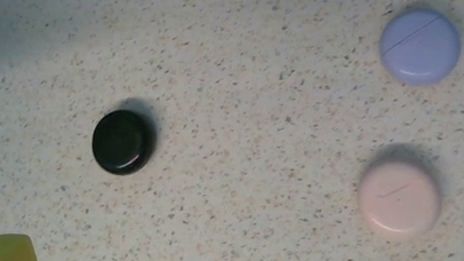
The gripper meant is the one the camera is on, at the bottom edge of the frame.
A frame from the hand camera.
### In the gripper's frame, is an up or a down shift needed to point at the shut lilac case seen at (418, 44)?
down

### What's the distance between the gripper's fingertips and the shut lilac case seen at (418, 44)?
22.3 cm

